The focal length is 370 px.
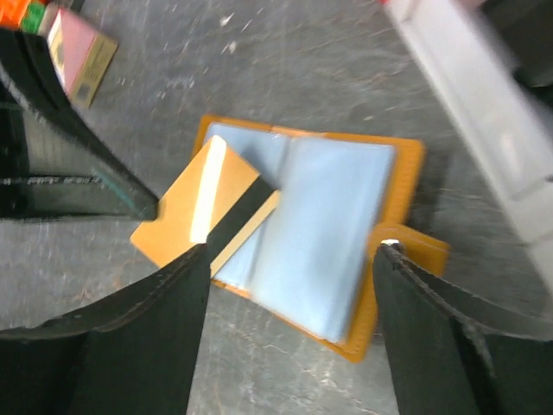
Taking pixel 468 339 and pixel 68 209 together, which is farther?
pixel 68 209

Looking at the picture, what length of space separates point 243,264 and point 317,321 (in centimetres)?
6.0

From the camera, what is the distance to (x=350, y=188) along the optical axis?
0.175 m

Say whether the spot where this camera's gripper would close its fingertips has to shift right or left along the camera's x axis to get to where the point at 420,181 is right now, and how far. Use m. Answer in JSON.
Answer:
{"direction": "right", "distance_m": 0.064}

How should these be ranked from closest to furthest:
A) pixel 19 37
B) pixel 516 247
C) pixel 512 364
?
pixel 512 364, pixel 516 247, pixel 19 37

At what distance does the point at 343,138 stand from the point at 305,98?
0.048m

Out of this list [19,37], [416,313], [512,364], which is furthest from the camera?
[19,37]

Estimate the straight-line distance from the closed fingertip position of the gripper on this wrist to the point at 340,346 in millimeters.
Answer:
55

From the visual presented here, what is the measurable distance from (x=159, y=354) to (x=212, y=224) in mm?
126

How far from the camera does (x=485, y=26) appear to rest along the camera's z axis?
0.169 metres

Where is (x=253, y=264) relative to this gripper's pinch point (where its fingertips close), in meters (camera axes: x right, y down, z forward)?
(-0.019, 0.015, 0.061)

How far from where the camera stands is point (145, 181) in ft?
0.971

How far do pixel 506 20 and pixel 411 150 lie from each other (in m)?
0.073

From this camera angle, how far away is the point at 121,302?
0.295 feet

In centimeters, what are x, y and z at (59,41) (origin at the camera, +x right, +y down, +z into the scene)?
(-20.8, -16.0, 36.7)

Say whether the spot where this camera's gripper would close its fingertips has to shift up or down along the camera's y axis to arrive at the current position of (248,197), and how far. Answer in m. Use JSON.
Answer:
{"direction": "up", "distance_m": 0.023}

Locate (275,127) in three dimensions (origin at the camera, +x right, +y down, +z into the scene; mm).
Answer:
(0, -49, 228)

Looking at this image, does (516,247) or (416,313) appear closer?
(416,313)

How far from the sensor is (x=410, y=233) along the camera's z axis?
0.154 metres

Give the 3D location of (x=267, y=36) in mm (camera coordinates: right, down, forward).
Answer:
(-6, -113, 247)

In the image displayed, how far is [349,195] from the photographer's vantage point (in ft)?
0.574

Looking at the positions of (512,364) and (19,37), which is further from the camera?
(19,37)

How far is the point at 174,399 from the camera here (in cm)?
10.5

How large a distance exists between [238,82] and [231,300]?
14.5cm

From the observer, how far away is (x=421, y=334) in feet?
0.295

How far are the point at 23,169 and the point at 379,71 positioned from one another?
200 millimetres

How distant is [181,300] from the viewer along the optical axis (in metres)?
0.110
